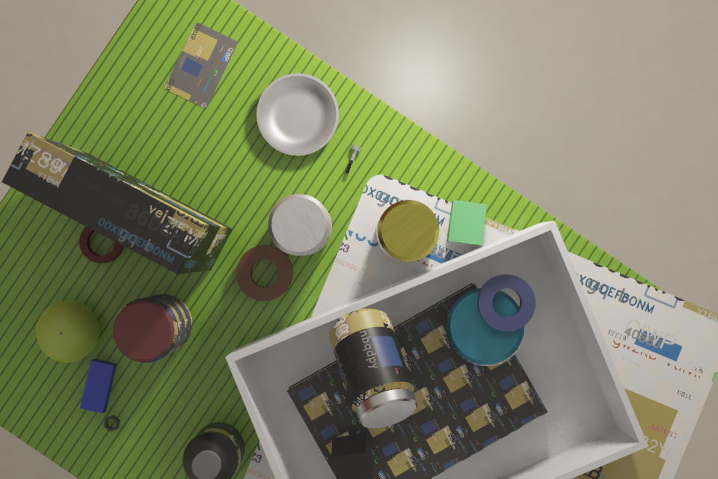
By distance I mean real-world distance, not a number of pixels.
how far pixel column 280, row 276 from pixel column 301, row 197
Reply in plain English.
The distance is about 0.4ft.
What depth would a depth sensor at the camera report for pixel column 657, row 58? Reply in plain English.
It's 7.2ft away.
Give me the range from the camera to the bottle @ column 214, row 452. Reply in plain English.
About 4.7ft.
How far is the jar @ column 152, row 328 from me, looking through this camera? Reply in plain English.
The jar @ column 152, row 328 sits about 4.6ft away.
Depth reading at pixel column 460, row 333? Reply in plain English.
It's about 4.8ft away.
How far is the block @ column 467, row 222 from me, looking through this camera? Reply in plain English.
5.0ft from the camera.
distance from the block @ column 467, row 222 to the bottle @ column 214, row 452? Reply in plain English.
About 1.3ft.
